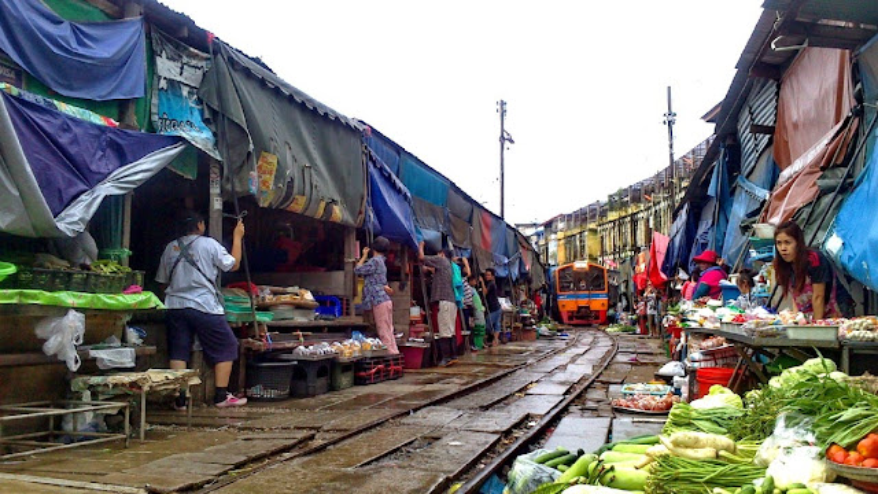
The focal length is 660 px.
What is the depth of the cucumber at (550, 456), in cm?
413.7
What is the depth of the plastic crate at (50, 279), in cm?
509.4
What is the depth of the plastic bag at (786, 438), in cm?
340.1
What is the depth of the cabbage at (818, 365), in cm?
464.3
